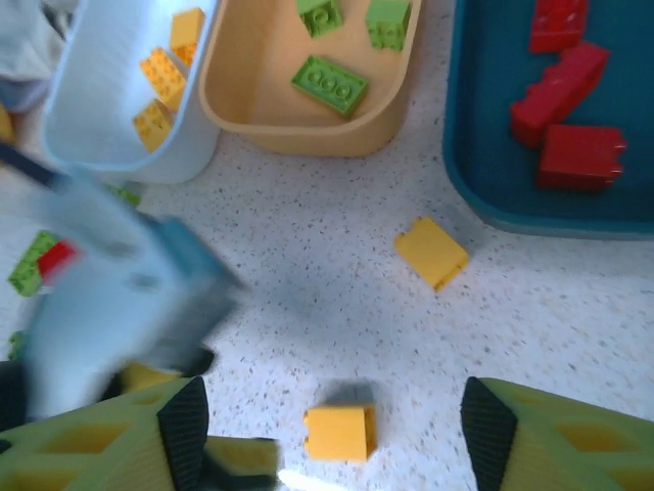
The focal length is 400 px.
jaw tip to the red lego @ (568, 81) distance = 261 mm
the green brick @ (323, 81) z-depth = 335 mm
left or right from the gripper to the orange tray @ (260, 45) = left
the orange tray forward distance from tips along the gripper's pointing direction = 342 mm
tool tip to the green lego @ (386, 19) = 304 mm
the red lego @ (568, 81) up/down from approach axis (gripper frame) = up 57 mm
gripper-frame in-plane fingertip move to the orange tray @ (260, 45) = left 66 mm, up 79 mm
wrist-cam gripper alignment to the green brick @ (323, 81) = left 7 mm, up 51 mm
